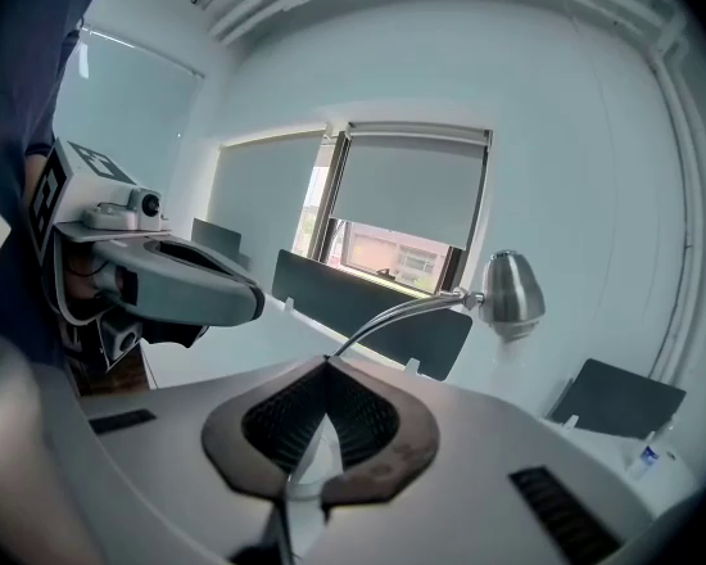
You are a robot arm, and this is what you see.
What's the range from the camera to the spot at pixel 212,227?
109.6 centimeters
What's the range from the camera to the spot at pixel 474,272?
59.8 centimeters
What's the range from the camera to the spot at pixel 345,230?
132.0 centimeters
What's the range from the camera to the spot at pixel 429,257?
111.4 centimeters
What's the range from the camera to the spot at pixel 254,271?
119.9 centimeters
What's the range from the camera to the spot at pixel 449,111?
61.2 centimeters
